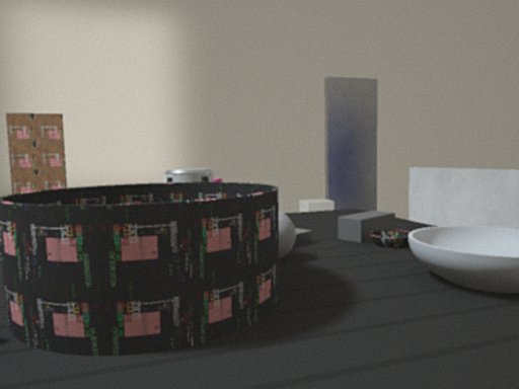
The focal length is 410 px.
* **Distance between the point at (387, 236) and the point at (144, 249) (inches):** 18 in
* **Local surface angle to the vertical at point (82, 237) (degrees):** 0 deg
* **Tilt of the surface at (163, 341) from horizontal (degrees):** 87 deg
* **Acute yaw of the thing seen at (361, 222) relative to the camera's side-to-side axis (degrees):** 41 deg
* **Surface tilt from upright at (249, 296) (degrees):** 2 deg
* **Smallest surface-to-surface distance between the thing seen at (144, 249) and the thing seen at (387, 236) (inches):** 8 in
